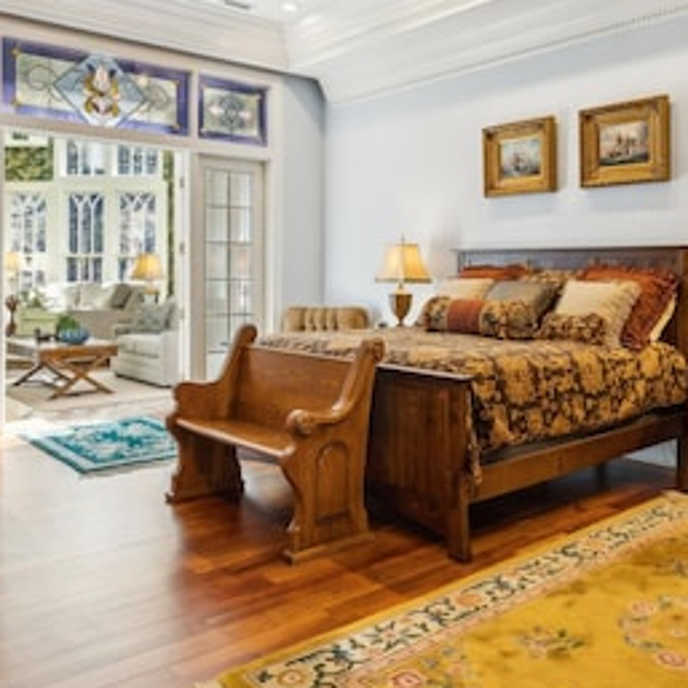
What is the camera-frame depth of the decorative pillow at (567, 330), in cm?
420.3
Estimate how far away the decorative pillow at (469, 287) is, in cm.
508.6
